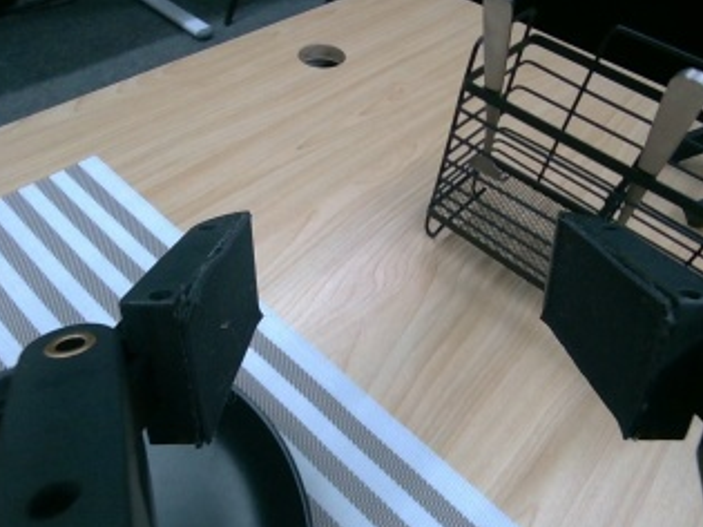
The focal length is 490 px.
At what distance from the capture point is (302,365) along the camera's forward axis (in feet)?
0.953

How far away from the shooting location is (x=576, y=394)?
0.938 ft

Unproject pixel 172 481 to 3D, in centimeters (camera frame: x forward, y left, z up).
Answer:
(24.1, 8.7, -10.7)

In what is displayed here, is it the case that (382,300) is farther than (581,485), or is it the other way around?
(382,300)

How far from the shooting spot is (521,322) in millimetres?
317

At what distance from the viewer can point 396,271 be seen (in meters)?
0.339

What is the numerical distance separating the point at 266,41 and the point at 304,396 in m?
0.409

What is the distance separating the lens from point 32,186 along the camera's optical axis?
1.225 feet

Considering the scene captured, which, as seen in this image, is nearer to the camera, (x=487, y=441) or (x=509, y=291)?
(x=487, y=441)

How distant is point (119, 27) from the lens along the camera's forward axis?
71.91 inches

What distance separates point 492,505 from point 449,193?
209 mm

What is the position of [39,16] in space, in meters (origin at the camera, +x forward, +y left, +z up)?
(1.843, 1.156, 0.915)

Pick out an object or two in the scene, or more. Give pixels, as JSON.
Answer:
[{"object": "basket", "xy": [619, 141]}]

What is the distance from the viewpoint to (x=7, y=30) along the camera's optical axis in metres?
1.773

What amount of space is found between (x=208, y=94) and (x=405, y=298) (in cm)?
28.2

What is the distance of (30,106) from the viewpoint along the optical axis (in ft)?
4.956

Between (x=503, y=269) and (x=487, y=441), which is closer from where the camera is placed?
(x=487, y=441)

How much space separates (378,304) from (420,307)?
2.8 cm
